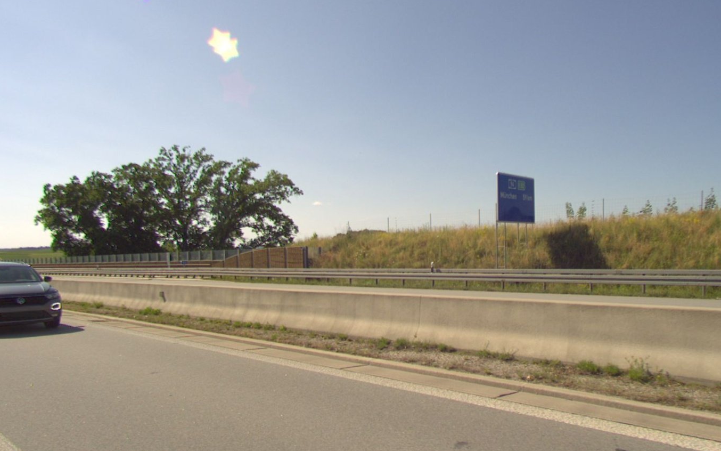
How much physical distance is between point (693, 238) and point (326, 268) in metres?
21.8

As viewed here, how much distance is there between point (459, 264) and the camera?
29.0 metres

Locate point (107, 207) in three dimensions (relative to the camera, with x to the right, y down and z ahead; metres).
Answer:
(-34.87, -2.26, 77.46)

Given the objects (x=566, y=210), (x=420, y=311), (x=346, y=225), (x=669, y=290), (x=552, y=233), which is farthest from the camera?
(x=346, y=225)

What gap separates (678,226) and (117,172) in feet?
247

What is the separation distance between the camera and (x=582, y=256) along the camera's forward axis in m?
24.6

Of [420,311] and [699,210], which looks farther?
[699,210]

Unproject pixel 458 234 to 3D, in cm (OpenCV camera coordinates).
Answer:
(594, 56, 3185)

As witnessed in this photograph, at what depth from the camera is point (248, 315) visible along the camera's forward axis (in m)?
11.8

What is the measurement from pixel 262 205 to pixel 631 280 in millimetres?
55921

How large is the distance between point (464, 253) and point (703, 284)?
46.8 feet

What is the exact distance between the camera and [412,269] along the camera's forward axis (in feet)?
102

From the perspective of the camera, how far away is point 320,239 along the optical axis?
42.6m

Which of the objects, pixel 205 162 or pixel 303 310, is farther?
pixel 205 162

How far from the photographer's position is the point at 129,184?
253 feet

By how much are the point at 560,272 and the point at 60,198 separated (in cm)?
7878

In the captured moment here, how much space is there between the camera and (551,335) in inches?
264

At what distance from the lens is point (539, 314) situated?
693 centimetres

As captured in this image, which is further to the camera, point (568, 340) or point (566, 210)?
point (566, 210)

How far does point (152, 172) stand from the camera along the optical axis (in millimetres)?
77904

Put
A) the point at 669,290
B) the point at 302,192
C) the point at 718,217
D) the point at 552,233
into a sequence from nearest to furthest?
the point at 669,290 → the point at 718,217 → the point at 552,233 → the point at 302,192

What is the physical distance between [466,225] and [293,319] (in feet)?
76.9

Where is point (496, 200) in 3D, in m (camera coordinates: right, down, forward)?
(6.60, -1.19, 25.39)
